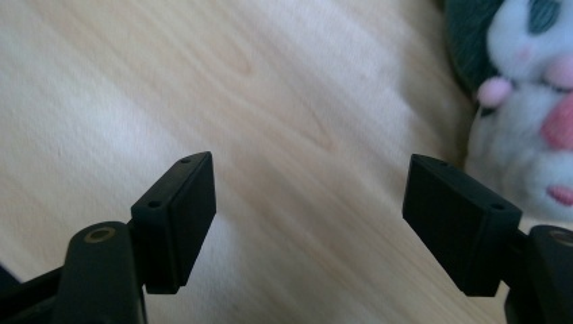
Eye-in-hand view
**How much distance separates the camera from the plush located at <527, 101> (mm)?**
90

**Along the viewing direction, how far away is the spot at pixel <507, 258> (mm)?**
66

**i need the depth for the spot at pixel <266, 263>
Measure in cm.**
12.8

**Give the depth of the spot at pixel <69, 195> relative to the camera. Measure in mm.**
128

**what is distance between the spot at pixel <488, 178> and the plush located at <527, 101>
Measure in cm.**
2.9

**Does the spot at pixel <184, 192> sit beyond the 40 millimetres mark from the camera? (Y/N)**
Y

